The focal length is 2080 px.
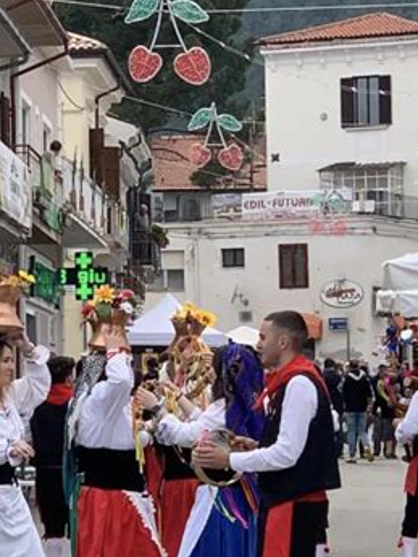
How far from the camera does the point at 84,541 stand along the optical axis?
38.2 feet

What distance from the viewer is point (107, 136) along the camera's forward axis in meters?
54.2

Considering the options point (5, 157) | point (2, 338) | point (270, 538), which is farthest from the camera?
point (5, 157)

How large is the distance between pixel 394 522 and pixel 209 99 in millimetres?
56759

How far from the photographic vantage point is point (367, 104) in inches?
2979

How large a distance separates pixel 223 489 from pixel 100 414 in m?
1.17

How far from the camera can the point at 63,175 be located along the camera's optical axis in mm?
41932

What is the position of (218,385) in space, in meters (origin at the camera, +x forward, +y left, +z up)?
(11.06, -0.05, -0.57)

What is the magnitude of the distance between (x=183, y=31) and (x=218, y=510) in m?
60.5

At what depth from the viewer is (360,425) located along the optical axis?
3880 centimetres

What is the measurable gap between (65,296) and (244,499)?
39130mm

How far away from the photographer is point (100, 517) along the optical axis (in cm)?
1164

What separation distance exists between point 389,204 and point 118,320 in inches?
2471

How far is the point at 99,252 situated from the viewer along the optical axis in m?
49.9

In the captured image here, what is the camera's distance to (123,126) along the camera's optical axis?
5653cm

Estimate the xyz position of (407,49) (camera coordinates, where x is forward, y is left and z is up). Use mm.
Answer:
(74704, -7067, 8159)

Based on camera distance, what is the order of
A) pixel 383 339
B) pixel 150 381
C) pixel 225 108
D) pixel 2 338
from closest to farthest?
pixel 2 338 → pixel 150 381 → pixel 383 339 → pixel 225 108

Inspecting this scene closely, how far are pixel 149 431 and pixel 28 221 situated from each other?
856 inches

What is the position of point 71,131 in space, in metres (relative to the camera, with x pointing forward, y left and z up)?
(48.47, 3.19, 3.41)

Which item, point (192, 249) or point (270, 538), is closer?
point (270, 538)

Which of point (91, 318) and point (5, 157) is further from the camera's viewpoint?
point (5, 157)

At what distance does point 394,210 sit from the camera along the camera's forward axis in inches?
2921

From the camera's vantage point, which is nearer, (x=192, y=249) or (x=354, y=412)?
(x=354, y=412)
